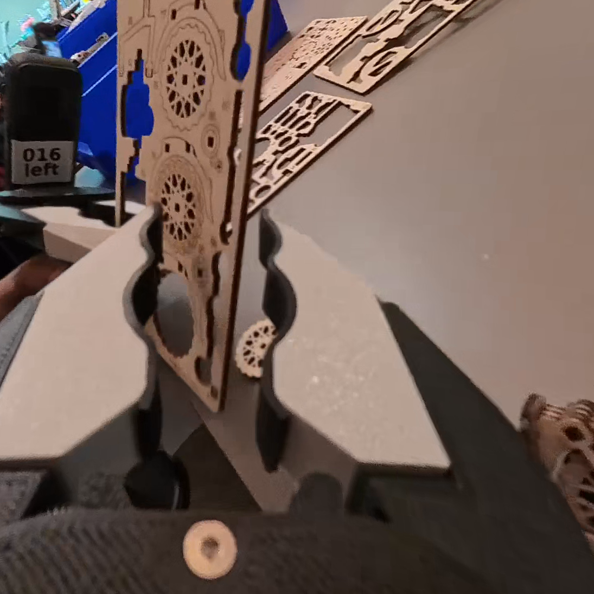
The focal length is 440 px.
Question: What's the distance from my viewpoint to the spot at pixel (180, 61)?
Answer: 13.5 centimeters

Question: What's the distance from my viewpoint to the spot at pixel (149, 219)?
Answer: 11.5 centimeters

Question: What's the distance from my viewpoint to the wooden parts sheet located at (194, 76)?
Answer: 13.2 centimeters

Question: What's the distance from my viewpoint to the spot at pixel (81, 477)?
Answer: 6.3 centimeters

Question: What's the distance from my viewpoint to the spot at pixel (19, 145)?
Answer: 23.7 centimeters

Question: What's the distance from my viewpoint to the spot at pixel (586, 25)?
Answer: 26.8 centimeters

